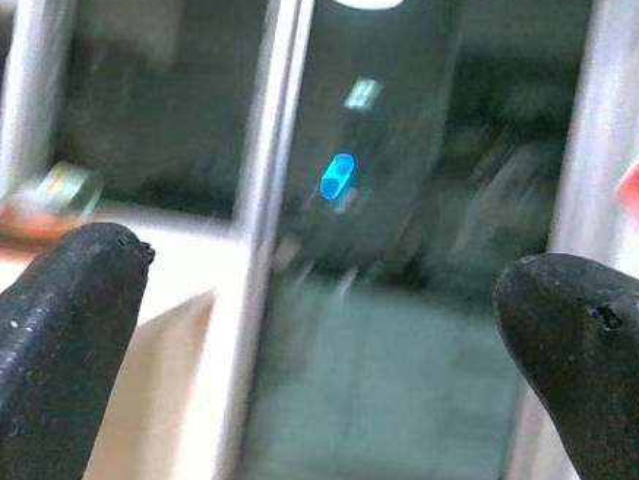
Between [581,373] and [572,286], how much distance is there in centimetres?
1.2

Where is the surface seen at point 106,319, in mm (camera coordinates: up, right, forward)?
(-11, -30, 82)

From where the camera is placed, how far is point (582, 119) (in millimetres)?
1031

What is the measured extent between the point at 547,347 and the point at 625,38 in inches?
42.04

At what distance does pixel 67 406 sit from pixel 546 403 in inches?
2.66

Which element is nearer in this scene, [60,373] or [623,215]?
[60,373]

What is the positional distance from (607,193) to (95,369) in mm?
1063

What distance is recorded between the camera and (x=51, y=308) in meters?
0.068

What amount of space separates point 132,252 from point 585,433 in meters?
0.070

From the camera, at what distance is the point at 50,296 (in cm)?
6.9

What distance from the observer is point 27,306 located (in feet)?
0.217

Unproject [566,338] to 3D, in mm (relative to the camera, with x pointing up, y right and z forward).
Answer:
(-13, 33, 82)

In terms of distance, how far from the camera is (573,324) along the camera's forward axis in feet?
0.264

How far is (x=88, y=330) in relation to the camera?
7.5 cm

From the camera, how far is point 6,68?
0.460 meters

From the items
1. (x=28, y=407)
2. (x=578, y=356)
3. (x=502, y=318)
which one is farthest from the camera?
(x=502, y=318)

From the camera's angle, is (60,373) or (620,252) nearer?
(60,373)

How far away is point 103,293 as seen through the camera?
8.1 cm

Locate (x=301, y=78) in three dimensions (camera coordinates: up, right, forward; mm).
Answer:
(295, -31, 1071)

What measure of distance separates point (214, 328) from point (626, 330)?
1009 millimetres

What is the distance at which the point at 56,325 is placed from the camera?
0.219 ft

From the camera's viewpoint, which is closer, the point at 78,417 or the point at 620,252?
the point at 78,417

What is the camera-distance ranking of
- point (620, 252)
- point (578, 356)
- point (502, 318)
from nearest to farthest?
point (578, 356)
point (502, 318)
point (620, 252)
